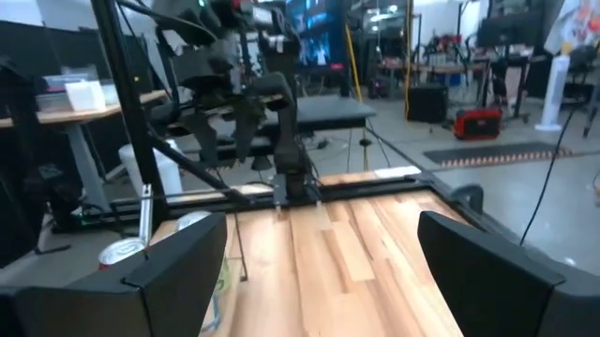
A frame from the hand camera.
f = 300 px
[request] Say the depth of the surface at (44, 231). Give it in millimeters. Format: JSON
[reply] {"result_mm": 2380}
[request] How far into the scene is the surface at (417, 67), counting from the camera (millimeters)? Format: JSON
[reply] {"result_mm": 4925}
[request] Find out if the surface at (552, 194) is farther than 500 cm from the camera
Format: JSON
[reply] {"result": false}
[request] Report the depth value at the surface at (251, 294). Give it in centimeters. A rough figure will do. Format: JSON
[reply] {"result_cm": 52}
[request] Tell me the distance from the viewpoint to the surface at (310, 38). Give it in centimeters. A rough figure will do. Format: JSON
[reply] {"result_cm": 129}
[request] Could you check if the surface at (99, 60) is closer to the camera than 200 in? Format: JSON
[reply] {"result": true}
